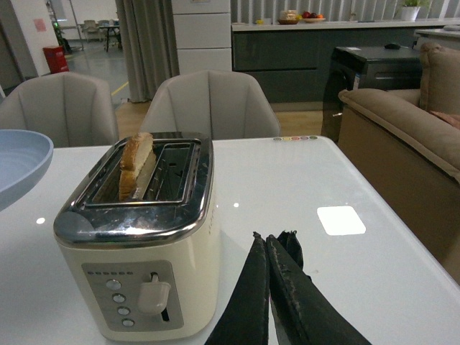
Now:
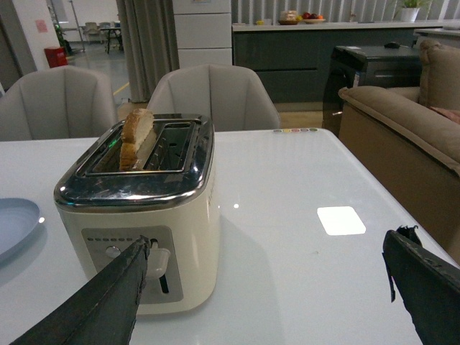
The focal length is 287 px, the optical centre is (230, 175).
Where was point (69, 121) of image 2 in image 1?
[68, 128]
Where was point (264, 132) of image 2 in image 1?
[264, 140]
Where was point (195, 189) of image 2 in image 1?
[196, 221]
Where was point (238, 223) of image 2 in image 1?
[238, 238]
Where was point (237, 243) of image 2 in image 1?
[237, 260]
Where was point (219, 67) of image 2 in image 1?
[219, 74]
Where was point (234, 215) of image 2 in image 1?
[234, 231]
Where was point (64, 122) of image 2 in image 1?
[63, 129]
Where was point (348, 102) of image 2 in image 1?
[348, 105]
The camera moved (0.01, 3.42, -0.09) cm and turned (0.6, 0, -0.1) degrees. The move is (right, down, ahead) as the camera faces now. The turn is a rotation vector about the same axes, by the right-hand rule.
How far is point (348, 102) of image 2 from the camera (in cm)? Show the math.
In image 1: (348, 105)
Lens distortion: small
Without the rotation = (348, 105) rotated by (-0.6, 0, 0.1) degrees = (348, 108)
Shift in y = 108 - 102 = 6 px, too small to triangulate
Depth by eye: about 165.1 cm
